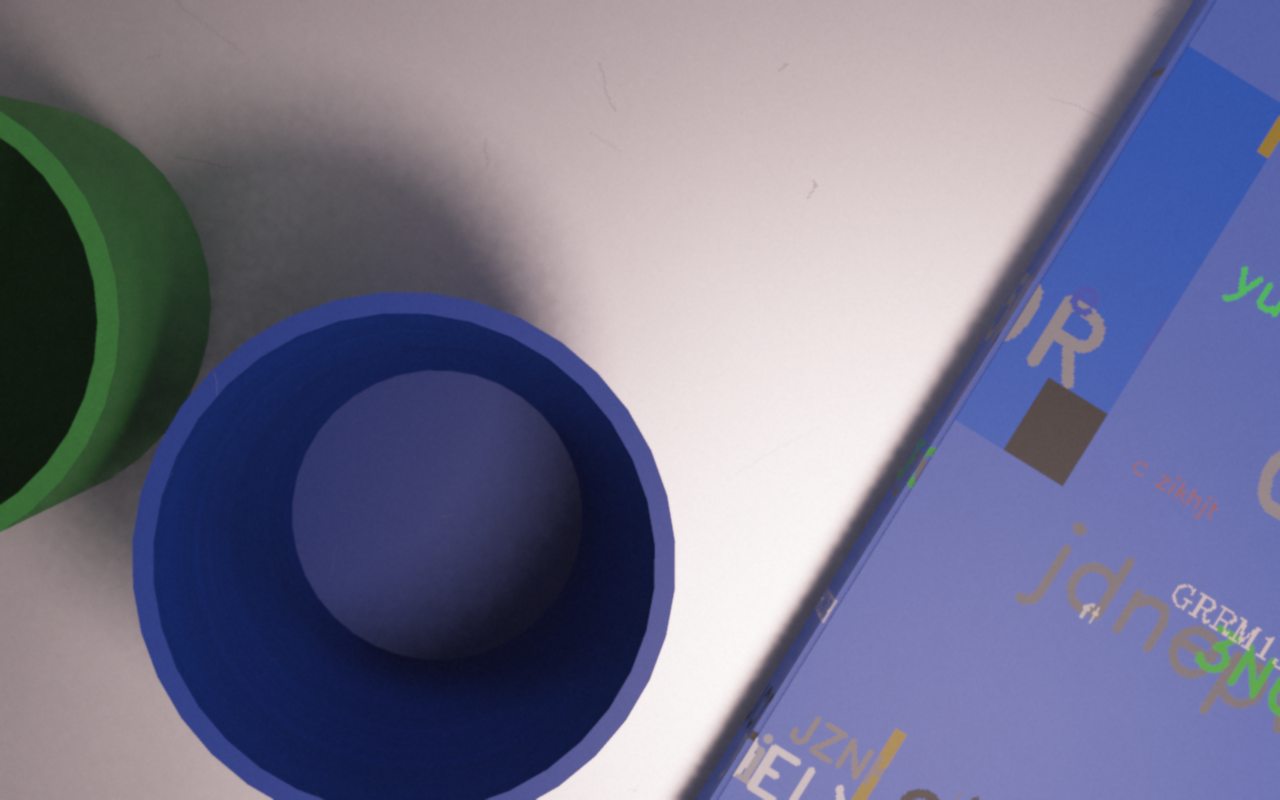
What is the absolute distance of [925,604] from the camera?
556 mm

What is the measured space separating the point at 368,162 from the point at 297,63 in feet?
0.067

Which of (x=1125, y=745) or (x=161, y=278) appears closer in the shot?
(x=161, y=278)

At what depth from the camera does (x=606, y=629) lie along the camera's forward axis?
521mm

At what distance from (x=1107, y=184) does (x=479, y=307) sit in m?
0.120

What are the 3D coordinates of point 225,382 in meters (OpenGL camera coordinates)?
(-0.059, 0.002, -0.488)

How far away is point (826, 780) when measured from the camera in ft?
1.830

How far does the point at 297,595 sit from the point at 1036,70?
0.151 metres

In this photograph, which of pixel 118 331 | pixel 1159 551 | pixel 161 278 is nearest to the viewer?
pixel 118 331

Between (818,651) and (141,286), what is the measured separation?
131mm

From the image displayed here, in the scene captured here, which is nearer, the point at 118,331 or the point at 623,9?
the point at 118,331

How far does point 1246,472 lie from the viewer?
0.555 m

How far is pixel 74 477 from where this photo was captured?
0.489 m

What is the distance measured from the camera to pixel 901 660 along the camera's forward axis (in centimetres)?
55.7

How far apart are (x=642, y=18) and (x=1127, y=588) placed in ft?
0.407

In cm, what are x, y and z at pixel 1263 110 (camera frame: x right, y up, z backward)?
(10.1, 4.7, -55.2)

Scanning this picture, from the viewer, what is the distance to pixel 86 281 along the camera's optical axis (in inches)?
22.44

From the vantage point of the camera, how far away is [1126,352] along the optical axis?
0.554 meters

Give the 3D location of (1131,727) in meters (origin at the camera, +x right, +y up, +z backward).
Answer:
(0.080, -0.053, -0.557)

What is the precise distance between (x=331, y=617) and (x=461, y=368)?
0.048 m

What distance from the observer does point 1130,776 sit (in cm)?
55.8

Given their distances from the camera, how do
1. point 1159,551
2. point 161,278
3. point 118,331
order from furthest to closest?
point 1159,551
point 161,278
point 118,331
